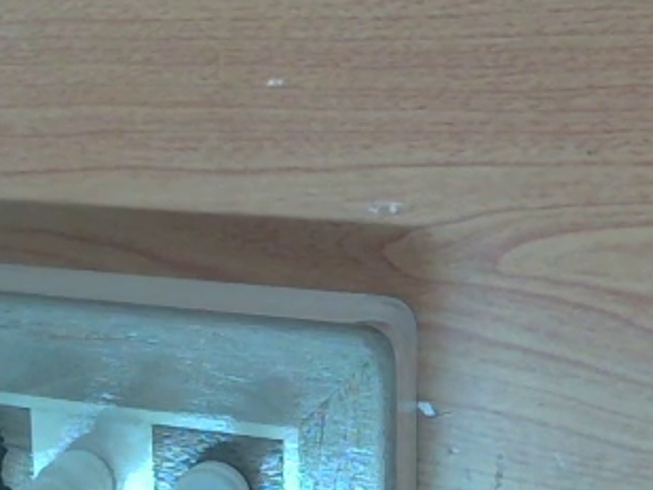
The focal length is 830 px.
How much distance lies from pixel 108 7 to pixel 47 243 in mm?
62

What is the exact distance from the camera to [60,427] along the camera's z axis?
0.647 ft

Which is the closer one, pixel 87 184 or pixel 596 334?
pixel 596 334

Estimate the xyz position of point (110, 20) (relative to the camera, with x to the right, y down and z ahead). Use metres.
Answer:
(-0.052, -0.054, 0.199)

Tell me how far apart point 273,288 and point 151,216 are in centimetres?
3.6

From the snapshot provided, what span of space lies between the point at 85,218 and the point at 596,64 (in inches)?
5.07

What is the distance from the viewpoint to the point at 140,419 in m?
0.19

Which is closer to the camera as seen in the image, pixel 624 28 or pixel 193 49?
pixel 624 28

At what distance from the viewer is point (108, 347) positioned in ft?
0.62

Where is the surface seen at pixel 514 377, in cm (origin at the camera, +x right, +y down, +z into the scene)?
(4.3, 3.0, 18.8)

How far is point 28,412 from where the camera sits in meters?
0.20

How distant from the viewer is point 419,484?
0.660 feet

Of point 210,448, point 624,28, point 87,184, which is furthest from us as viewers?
point 87,184

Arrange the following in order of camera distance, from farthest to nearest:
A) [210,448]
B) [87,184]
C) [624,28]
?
[87,184], [210,448], [624,28]

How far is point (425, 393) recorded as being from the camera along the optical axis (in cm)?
19.5

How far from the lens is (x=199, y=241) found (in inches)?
8.04

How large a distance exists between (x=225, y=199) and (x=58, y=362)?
5.2cm

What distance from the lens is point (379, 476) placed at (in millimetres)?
176

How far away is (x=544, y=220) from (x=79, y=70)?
117 millimetres

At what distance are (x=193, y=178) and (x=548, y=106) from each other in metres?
0.09

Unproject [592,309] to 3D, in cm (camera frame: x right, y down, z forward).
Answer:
(5.8, 1.4, 17.9)

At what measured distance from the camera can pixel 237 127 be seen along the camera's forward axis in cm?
19.5

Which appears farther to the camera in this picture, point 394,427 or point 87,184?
point 87,184
